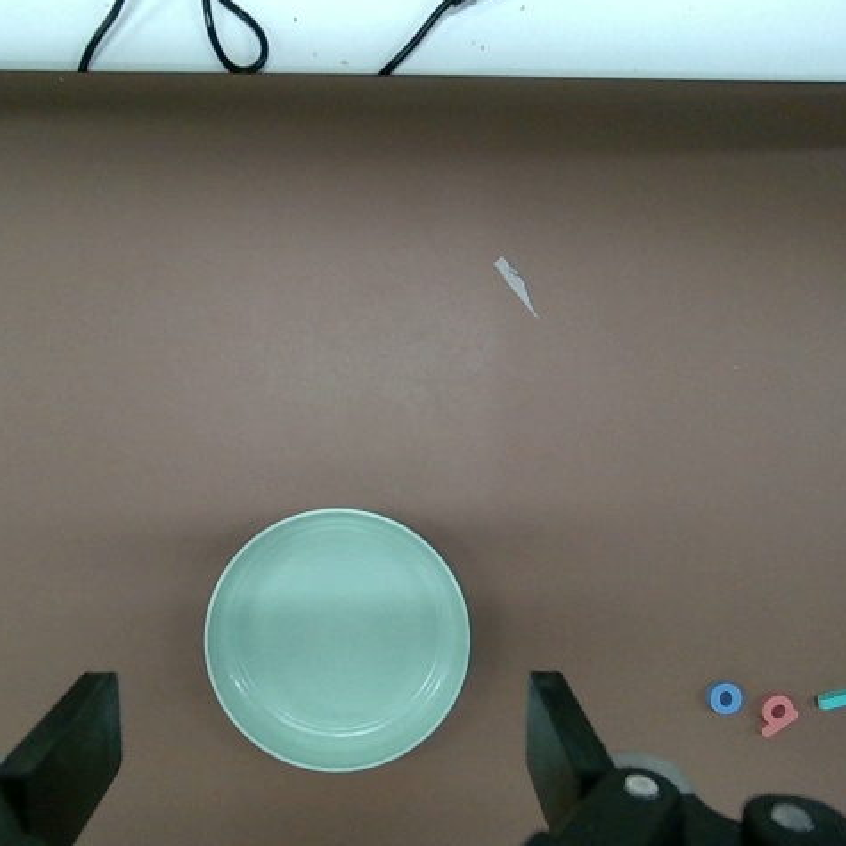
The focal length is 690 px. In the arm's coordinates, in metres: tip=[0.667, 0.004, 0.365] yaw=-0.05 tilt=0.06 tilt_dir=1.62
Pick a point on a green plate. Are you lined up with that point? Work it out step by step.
Green plate: pixel (337, 624)
Going straight down, the gripper lands at: (360, 491)
Gap right in the image ≈ -0.020 m
Gap up in the image ≈ -0.102 m
Image right, in the arm's axes = (cos(yaw), sin(yaw)) = (cos(-0.05), sin(-0.05)) = (0.999, -0.050)
Image up, in the arm's axes = (-sin(yaw), cos(yaw)) = (0.050, 0.999)
Move = gap right × image right + gap up × image up = -0.020 × (0.999, -0.050) + (-0.102) × (0.050, 0.999) = (-0.025, -0.101) m
Target = tip + move = (0.667, 0.004) + (-0.025, -0.101) = (0.642, -0.097) m
Length of the move = √((-0.025)² + (-0.101)²) = 0.104 m
Lined up (within 0.02 m)? 0.104 ≥ 0.02, so no
